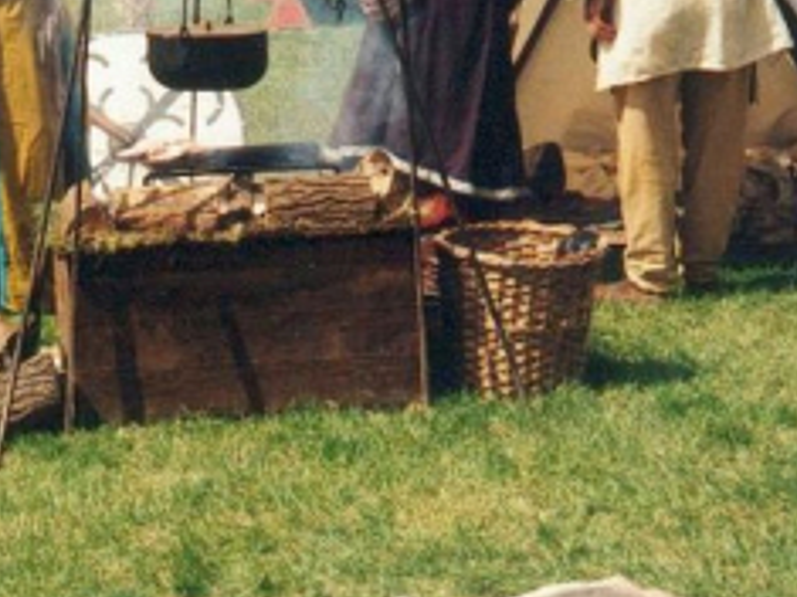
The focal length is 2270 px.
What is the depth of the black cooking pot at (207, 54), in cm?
578.5
